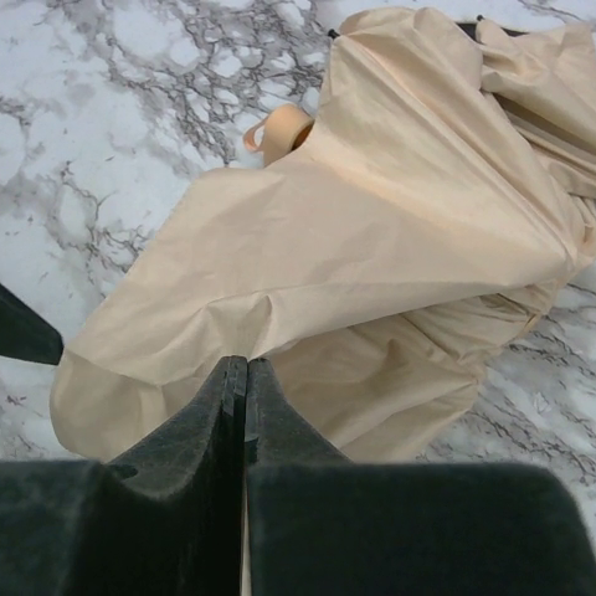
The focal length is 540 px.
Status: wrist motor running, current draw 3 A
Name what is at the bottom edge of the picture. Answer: black gripper fingers
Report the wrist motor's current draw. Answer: 3 A
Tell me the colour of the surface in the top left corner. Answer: It is white with grey marbling.
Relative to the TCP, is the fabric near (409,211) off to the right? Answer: Yep
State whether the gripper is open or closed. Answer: The gripper looks closed.
